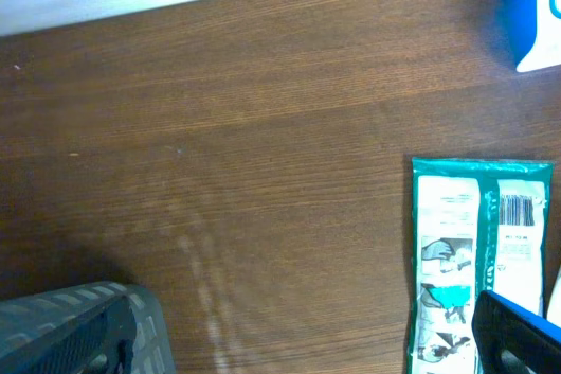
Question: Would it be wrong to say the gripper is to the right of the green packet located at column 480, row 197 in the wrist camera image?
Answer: yes

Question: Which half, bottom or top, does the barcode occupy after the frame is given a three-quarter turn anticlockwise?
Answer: bottom

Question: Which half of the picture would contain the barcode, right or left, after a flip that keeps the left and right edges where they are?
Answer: right

